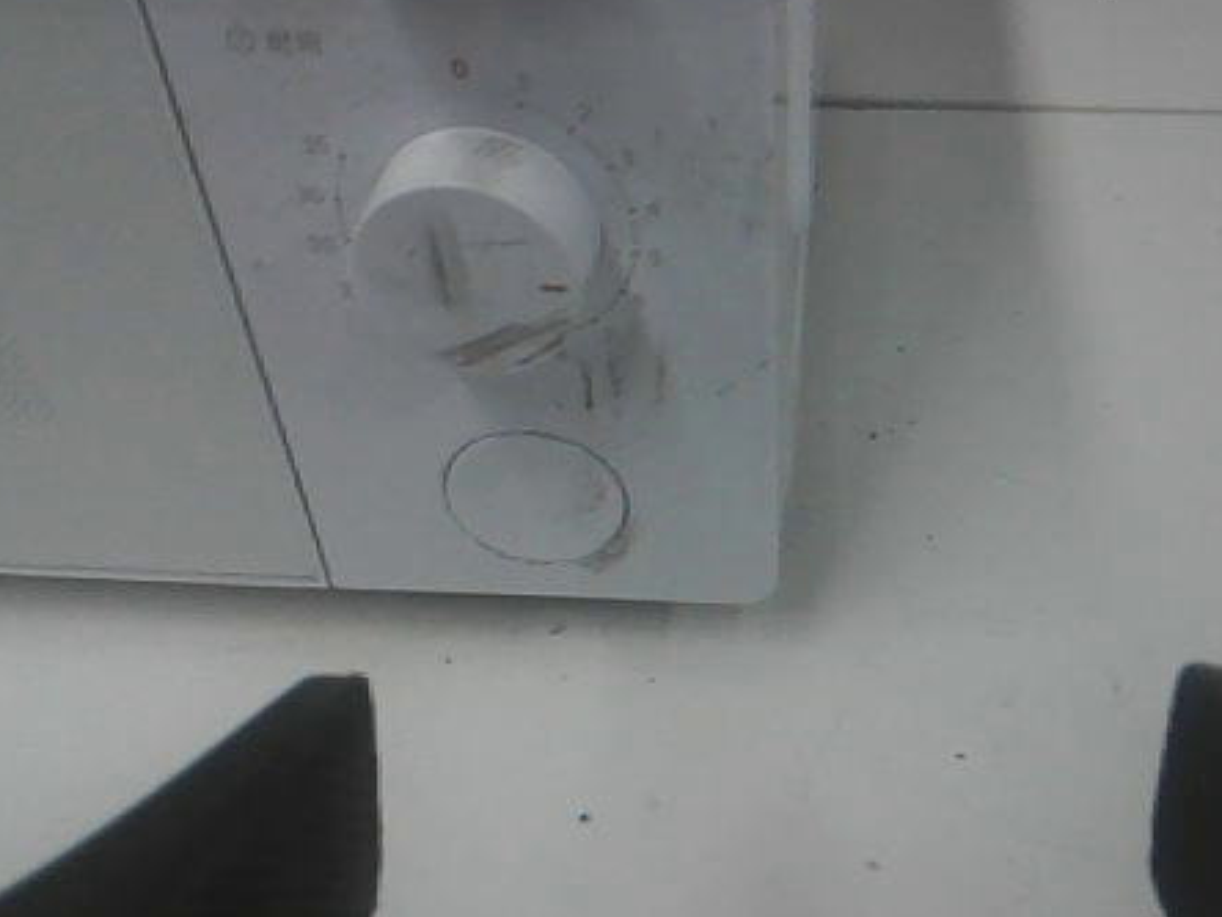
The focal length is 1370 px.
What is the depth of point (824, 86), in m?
0.490
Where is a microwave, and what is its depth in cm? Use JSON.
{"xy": [345, 155], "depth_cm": 21.8}
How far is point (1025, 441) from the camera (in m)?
0.350
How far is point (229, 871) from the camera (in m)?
0.089
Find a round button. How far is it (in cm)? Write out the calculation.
Position in the image: (529, 494)
Edge pixels: (447, 498), (628, 498)
Size in the image = 628 - 447 = 181 px
Real size ~ 3.5 cm
Distance from the camera = focal length * real size / size in the image = 1370 * 3.5 / 181 = 26.5 cm
